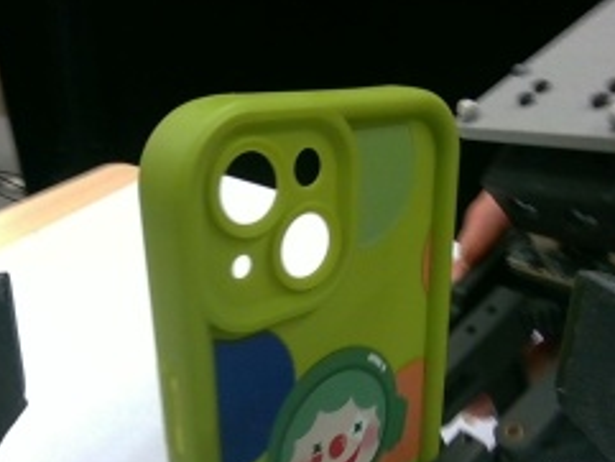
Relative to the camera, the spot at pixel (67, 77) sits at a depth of 50.5 in.
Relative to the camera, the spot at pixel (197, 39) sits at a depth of 47.2 in.
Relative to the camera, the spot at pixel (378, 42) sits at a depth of 39.7 in.
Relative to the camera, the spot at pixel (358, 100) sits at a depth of 4.3 in.
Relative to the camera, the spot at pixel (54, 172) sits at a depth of 55.6 in.
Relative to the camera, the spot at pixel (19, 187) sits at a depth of 74.0 in.
